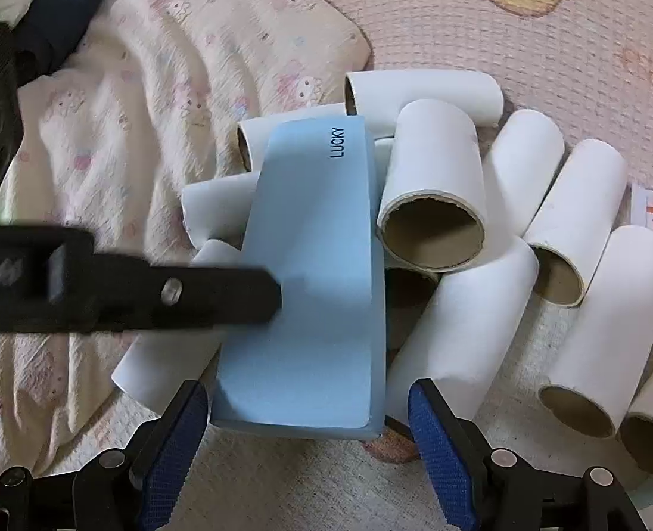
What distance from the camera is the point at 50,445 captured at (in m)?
0.174

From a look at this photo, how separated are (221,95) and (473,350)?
0.212 metres

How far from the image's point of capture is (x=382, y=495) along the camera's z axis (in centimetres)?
15.0

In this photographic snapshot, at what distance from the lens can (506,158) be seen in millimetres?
178

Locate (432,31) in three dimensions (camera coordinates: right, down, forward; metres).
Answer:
(0.080, -0.173, 0.223)

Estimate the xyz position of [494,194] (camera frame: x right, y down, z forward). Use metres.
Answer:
(0.085, -0.036, 0.169)

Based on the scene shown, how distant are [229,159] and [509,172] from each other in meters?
0.165

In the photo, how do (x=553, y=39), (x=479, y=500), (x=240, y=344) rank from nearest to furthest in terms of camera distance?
(x=479, y=500) < (x=240, y=344) < (x=553, y=39)

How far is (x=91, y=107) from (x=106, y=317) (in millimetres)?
200

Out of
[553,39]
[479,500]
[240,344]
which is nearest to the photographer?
[479,500]

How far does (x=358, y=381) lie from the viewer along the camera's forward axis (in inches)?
4.13

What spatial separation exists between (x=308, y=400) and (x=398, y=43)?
26.4cm

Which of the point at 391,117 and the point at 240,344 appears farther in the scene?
the point at 391,117

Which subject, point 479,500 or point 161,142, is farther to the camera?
point 161,142

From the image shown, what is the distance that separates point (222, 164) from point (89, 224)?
90 millimetres

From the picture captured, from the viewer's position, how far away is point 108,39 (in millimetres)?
204

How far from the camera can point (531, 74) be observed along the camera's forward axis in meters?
0.192

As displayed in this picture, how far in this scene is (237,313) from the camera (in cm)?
10.8

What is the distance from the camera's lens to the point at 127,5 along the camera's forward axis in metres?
0.203

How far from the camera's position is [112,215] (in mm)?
186

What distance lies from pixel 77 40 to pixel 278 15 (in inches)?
6.49

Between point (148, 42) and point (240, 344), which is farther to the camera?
point (148, 42)

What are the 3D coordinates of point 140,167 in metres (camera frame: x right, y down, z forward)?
(-0.113, -0.062, 0.198)
